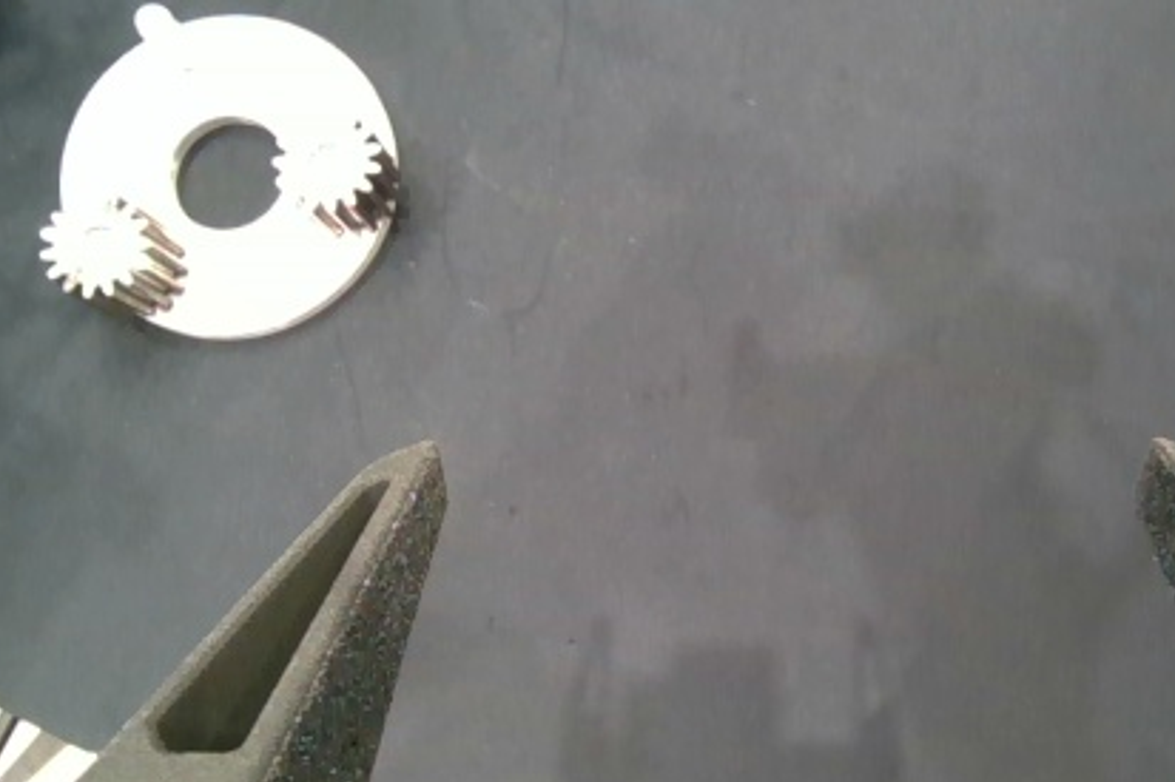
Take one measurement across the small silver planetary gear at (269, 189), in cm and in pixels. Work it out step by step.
Real size ≈ 14.2 cm
Edges: (72, 124), (390, 230)
Size in pixels = √((390 - 72)² + (230 - 124)²) = 335 px
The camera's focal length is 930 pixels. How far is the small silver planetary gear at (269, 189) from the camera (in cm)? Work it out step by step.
Distance = focal length × real size / size in pixels = 930 × 14.2 / 335 = 39.4 cm
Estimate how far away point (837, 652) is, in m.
0.363
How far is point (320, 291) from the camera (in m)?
0.375
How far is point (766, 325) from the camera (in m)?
0.377
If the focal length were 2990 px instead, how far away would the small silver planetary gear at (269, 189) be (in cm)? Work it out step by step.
Distance = focal length × real size / size in pixels = 2990 × 14.2 / 335 = 126.7 cm
